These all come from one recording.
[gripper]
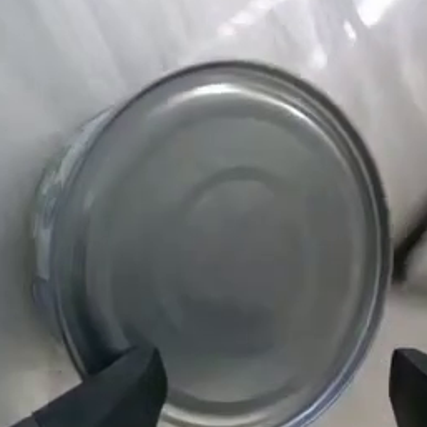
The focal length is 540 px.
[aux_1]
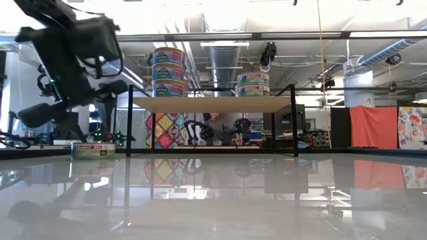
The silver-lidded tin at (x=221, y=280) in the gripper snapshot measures 76 mm across.
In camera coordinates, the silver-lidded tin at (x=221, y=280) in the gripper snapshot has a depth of 111 mm.
